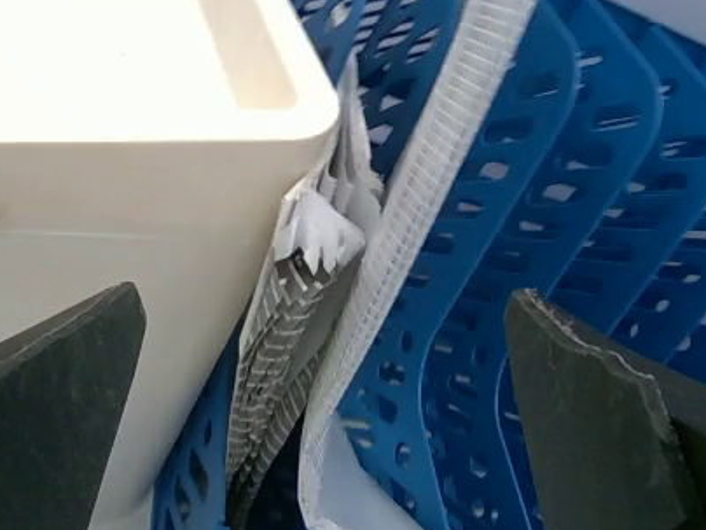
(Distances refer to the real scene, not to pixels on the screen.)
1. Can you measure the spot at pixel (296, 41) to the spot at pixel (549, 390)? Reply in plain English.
They're about 17.3 cm apart.
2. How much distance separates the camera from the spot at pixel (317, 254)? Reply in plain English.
It's roughly 22.0 cm from the lens.
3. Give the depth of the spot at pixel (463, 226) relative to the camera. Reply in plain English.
Its depth is about 36.0 cm.
